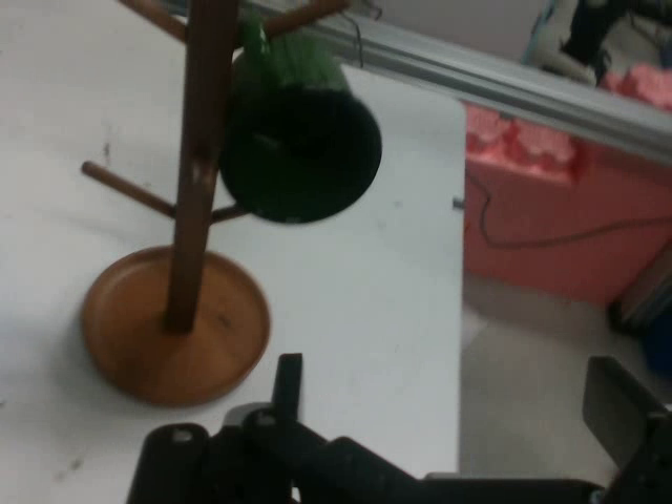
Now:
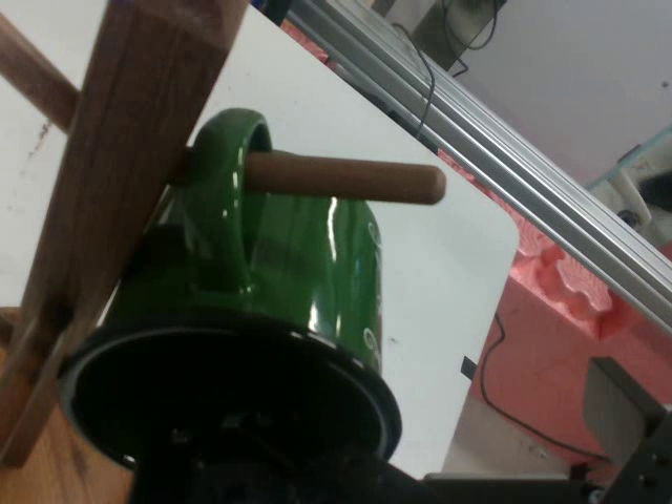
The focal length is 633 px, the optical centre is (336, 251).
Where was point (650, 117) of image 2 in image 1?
out of view
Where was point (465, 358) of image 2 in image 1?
[454, 198]
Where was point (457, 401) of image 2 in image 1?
[458, 226]
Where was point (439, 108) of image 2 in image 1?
[370, 47]
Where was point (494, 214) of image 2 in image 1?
[439, 100]
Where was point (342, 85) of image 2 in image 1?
hidden
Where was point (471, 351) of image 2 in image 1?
[457, 193]
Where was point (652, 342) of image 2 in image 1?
[618, 166]
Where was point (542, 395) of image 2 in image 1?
[554, 252]
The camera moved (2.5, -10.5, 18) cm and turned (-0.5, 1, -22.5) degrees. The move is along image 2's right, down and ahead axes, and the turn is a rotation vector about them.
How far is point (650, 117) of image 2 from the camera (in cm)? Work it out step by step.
Match in image 1: out of view, so can't triangulate
Depth by eye ≈ 94.1 cm
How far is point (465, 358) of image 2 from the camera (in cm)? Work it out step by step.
Match in image 1: (454, 198)
Lens distortion: small
With the camera's turn undone = (454, 198) rotated by (0.5, -1, 22.5) degrees = (455, 240)
Shift in y = 240 - 358 = -118 px
Pixels from centre = 240 - 251 = -11 px
Depth = (focal length * move down - pixels from centre * move ahead) / shift = (633 * (-10.5) - (-11) * 18) / (-118) = (-6646.5 - (-198)) / (-118) = -6448.5 / (-118) = 54.6 cm
